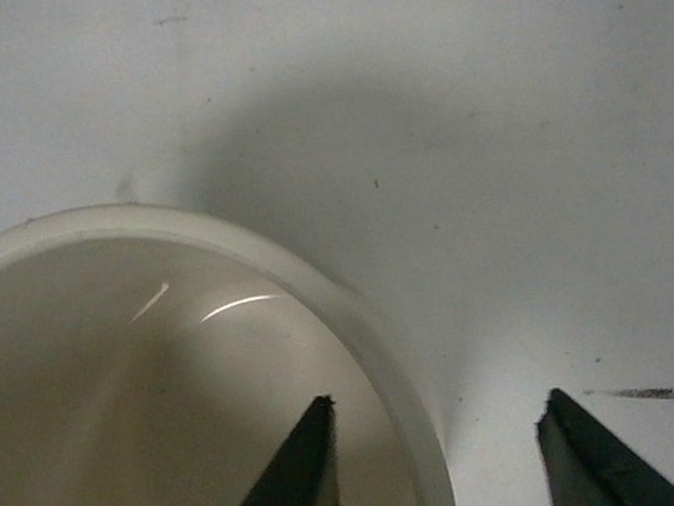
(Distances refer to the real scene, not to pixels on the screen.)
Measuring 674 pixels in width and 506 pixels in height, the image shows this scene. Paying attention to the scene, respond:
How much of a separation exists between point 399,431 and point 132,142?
0.431 ft

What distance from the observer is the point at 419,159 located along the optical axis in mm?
172

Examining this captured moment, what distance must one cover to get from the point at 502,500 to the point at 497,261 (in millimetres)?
59

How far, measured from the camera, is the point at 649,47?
16.5 cm

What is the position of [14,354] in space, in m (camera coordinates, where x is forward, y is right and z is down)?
(0.119, -0.057, 0.018)

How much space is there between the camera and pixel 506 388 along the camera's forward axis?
163mm

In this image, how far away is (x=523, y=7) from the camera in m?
0.172

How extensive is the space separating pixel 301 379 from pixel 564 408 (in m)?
0.090

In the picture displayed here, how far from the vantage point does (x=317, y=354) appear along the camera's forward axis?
16.8cm

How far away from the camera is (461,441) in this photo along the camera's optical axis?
0.164m

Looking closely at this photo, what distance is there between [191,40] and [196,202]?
46mm

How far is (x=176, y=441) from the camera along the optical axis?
0.563 feet

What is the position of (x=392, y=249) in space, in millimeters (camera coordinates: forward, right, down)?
(171, 14, -1)

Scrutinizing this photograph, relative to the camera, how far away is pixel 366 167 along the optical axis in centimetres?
17.4

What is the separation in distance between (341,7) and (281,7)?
17 mm

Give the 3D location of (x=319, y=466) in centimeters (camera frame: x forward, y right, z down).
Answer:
(9.1, -0.2, 2.9)

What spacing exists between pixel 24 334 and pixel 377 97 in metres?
0.104

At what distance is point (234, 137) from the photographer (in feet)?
0.594
